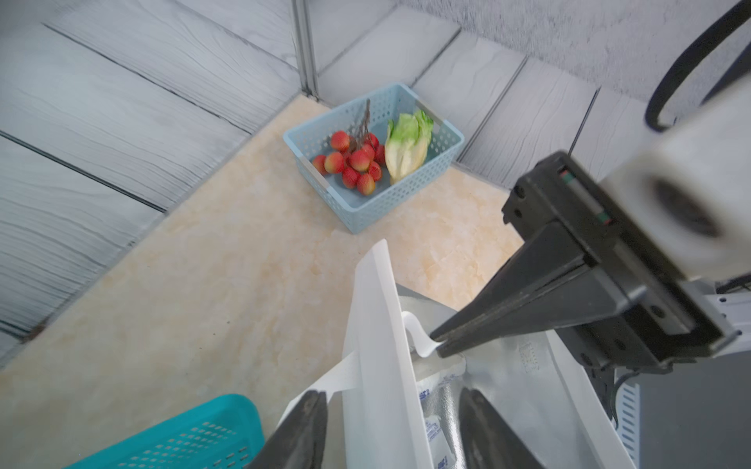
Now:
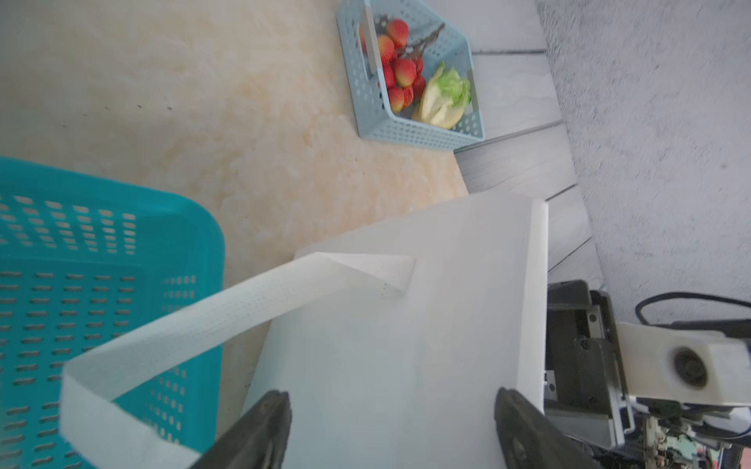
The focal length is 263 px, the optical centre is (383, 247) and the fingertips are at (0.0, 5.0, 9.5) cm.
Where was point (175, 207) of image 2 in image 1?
[219, 407]
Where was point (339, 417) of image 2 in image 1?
out of view
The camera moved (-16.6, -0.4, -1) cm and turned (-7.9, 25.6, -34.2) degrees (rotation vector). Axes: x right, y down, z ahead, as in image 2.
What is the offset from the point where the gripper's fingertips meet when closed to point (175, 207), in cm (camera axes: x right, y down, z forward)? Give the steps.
Same point in image 1: (219, 407)
Lens distortion: small
Corrected for the turn = (219, 407) rotated by (7.9, -25.6, 34.2) degrees = (-116, 216)
Disparity in x = -116 - 175 = -291 px
Pixels from centre = -116 - 383 = -499 px
Depth = (focal length * move right - pixels from centre * move ahead) / disparity = (263 * (-16.6) - (-499) * (-1)) / (-291) = (-4365.8 - 499) / (-291) = -4864.8 / (-291) = 16.7 cm
Right of the camera ≈ -13.3 cm
Down from the camera ≈ -2.4 cm
Offset = (right, down, depth) - fingertips = (-13.3, -2.4, 16.7) - (0.0, 5.0, 9.5) = (-13.3, -7.4, 7.2) cm
Would the fingertips close on that exact spot? no
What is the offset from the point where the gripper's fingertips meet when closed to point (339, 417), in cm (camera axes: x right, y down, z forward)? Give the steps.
Same point in image 1: out of view, so can't triangulate
Estimated depth ≈ 15.4 cm
Right of the camera ≈ -2.6 cm
Down from the camera ≈ 9.3 cm
Offset = (right, down, depth) - fingertips = (-2.6, 9.3, 15.4) - (0.0, 5.0, 9.5) = (-2.6, 4.3, 5.9) cm
Would the fingertips close on that exact spot? no
